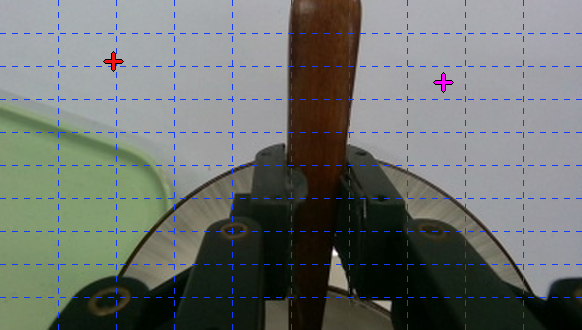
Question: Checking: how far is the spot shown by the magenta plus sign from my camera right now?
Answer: Around 21.1 cm.

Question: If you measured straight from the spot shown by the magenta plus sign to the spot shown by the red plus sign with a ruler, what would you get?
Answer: I get 19.2 cm.

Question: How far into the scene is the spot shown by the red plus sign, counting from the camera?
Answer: Its depth is about 19.8 cm.

